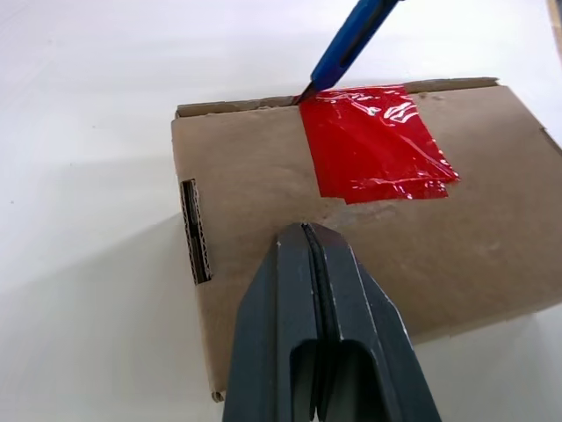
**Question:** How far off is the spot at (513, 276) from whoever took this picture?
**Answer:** approx. 0.102 metres

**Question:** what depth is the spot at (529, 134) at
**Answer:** approx. 0.134 metres

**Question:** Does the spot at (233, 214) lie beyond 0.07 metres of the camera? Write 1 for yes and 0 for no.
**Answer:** 1

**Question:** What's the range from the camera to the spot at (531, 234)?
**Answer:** approx. 0.110 metres

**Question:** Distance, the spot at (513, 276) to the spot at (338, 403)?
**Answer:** approx. 0.072 metres

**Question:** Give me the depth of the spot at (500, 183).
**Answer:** approx. 0.119 metres

